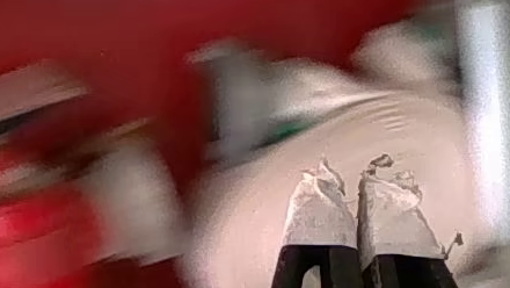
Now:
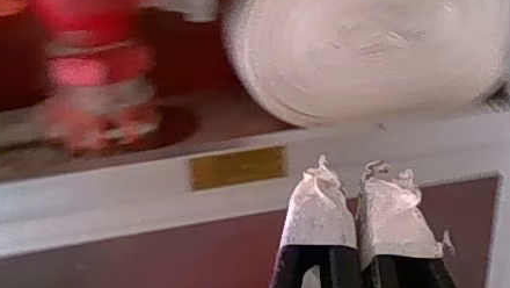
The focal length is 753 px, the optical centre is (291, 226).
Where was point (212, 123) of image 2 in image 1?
out of view
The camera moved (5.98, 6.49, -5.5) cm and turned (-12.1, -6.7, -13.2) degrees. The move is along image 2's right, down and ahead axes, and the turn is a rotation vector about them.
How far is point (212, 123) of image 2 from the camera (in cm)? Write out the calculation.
Match in image 1: out of view, so can't triangulate
Estimated depth: about 74.8 cm
